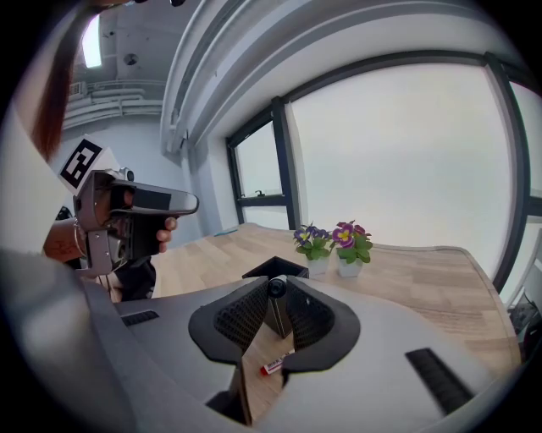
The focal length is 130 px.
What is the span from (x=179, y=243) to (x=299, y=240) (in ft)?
7.902

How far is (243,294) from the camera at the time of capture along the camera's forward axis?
0.071 metres

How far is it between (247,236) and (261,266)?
54.5 centimetres

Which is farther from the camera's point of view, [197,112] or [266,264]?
[197,112]

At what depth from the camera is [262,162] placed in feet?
4.137

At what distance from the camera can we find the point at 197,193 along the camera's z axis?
6.153ft

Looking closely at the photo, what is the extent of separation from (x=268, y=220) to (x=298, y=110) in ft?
3.517

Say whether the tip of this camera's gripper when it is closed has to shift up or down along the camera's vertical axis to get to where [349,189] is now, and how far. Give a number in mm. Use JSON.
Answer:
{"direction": "up", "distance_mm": 221}

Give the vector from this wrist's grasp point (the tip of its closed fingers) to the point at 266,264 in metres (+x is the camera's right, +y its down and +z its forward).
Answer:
(-0.013, 0.048, 0.144)

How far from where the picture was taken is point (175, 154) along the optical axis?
1817mm

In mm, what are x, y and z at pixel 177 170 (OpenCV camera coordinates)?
(-1750, -789, 1864)

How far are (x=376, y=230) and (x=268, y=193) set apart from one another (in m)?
1.003

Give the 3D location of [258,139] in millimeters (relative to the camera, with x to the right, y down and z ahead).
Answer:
(-181, -782, 1196)

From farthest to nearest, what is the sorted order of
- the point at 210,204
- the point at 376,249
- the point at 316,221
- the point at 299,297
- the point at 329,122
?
1. the point at 210,204
2. the point at 316,221
3. the point at 329,122
4. the point at 376,249
5. the point at 299,297

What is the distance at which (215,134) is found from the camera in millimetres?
1349

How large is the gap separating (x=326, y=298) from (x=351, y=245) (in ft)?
0.819

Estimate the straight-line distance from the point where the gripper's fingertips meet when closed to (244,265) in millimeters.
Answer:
386

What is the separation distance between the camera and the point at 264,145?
1.171 m

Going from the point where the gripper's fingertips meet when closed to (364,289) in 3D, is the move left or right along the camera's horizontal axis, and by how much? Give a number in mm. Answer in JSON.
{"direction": "right", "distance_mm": 223}

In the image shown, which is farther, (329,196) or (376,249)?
(329,196)

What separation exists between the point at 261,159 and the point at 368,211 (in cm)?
107.9

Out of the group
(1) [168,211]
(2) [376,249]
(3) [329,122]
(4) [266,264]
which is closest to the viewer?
(1) [168,211]

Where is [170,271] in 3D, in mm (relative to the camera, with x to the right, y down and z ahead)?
(-463, 247, 439)

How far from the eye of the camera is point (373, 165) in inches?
25.01

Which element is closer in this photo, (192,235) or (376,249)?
(376,249)

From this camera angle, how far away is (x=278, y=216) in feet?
4.088

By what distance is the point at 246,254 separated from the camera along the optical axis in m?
0.530
